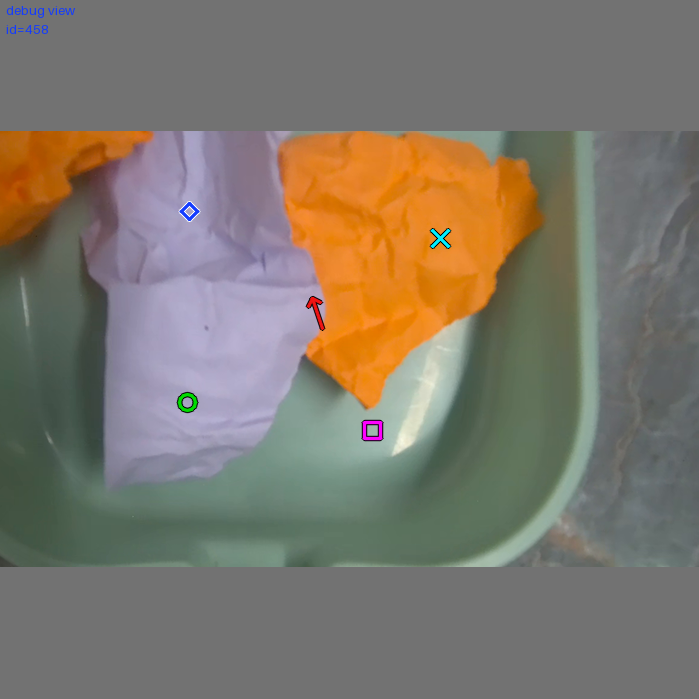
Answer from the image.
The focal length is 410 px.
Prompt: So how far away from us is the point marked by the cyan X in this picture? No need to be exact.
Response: About 4 in from the camera.

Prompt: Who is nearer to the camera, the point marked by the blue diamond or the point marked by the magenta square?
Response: The closer one is the point marked by the blue diamond.

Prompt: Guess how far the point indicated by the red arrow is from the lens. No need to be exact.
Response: Looks like 4 in.

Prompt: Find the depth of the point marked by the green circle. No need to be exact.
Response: Looks like 3 in.

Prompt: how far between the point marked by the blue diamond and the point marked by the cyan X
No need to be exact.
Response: Around 2 in.

